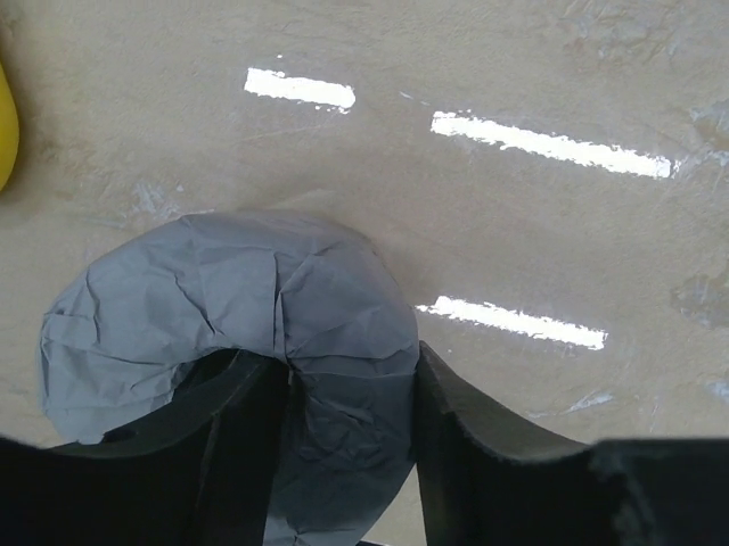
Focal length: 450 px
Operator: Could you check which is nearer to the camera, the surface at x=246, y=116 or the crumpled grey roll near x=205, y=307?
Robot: The crumpled grey roll near x=205, y=307 is nearer the lens.
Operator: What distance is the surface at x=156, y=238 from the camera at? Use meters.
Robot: Roughly 0.125 m from the viewpoint.
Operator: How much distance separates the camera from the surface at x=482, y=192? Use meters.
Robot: I'd estimate 0.215 m.
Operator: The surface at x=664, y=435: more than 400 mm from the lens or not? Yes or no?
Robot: no
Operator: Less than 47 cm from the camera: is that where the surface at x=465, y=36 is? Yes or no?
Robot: yes
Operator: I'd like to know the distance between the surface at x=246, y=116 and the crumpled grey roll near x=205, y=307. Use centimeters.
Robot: Straight line: 13.0 cm.
